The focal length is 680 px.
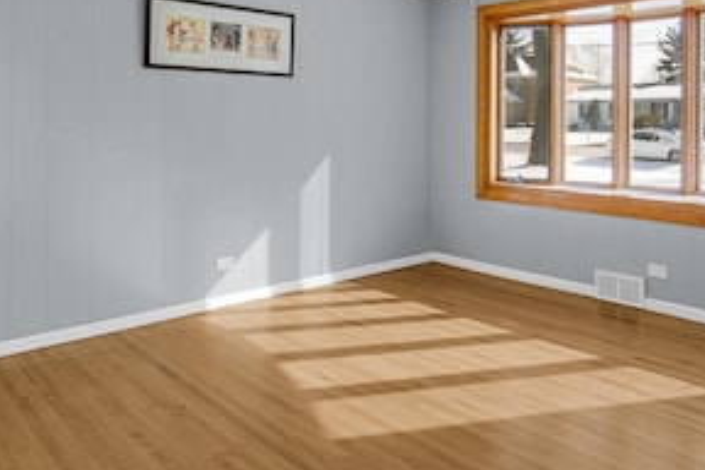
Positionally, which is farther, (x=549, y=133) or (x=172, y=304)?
(x=549, y=133)

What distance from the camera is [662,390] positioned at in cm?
343

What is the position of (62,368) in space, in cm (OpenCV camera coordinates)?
(-153, 68, 393)

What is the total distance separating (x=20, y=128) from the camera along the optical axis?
3.99 m

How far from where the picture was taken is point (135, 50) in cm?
436

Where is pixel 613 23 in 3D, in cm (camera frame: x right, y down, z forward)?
(206, -167, 507)

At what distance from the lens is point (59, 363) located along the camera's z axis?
4.01m

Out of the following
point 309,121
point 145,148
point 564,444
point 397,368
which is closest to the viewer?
point 564,444

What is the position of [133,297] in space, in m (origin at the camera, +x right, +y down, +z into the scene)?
(-1.38, 0.36, 4.58)

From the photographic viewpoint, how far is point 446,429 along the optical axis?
3113mm

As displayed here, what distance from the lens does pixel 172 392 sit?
3578 millimetres

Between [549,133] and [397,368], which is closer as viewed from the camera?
[397,368]

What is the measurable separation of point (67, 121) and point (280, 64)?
1.58m

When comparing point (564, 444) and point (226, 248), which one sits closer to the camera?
point (564, 444)

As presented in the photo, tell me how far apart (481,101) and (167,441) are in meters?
3.86

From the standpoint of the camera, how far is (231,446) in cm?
302

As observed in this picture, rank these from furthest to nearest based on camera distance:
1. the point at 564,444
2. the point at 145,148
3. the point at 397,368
1. the point at 145,148
2. the point at 397,368
3. the point at 564,444

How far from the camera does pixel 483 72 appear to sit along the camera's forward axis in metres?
5.74

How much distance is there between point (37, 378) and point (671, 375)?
329cm

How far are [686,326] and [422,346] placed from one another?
5.73ft

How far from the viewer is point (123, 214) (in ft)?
14.6

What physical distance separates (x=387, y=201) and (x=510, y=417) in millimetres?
3052

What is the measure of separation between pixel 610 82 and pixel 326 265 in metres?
2.72
